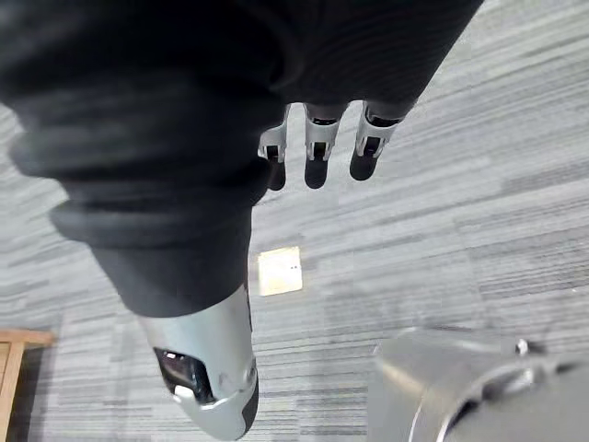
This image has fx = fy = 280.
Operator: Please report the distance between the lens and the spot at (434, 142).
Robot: approximately 0.642 m
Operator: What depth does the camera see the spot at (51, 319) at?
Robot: approximately 0.888 m
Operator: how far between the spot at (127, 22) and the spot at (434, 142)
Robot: approximately 0.727 m
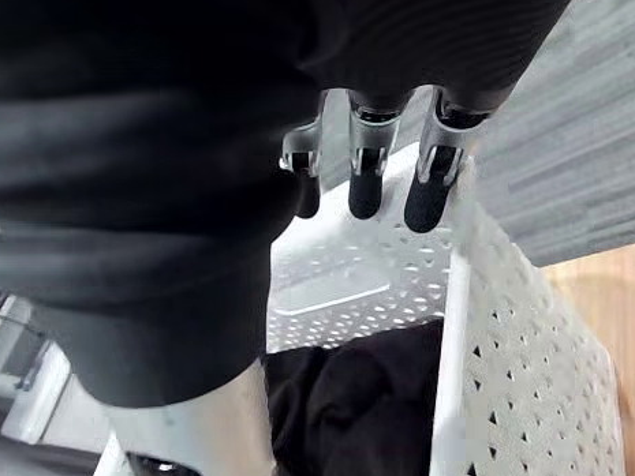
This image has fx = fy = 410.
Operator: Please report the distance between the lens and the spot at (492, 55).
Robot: approximately 0.068 m
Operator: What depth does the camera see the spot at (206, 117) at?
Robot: approximately 0.043 m
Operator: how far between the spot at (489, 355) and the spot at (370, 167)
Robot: approximately 0.074 m
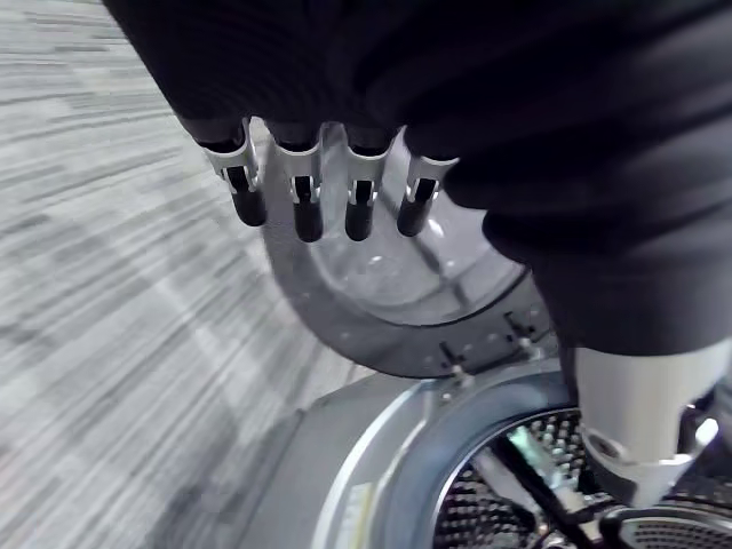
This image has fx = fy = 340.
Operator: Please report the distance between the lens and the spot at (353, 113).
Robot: approximately 0.065 m
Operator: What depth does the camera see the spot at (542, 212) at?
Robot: approximately 0.064 m
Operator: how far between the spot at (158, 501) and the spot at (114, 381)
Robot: approximately 0.173 m
